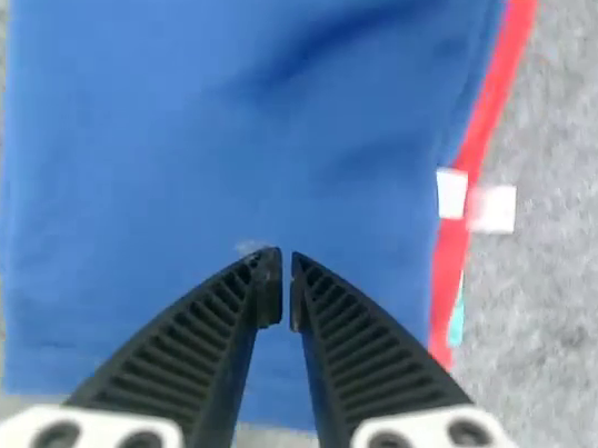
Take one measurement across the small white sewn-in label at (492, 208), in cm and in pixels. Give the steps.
Physical size ≈ 2.1 cm
Endpoints: (491, 232), (493, 186)
Size in the image = sqrt((493 - 491)^2 + (232 - 186)^2) = 46 px
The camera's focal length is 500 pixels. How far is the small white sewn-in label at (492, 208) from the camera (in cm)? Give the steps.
Depth = focal length * physical size / size in the image = 500 * 2.1 / 46 = 22.8 cm
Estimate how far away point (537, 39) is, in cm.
21.4
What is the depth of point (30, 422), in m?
0.069
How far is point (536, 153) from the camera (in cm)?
22.3
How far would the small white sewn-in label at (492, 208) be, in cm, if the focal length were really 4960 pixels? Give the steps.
Depth = focal length * physical size / size in the image = 4960 * 2.1 / 46 = 226.4 cm
